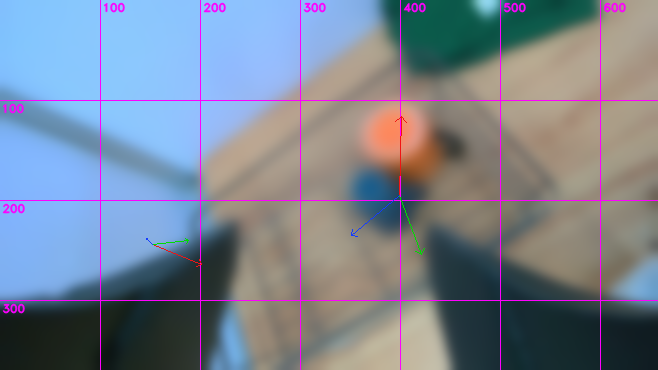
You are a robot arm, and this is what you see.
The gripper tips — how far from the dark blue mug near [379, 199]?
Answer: 240 millimeters in a straight line.
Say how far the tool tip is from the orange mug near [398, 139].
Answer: That's about 266 millimeters.
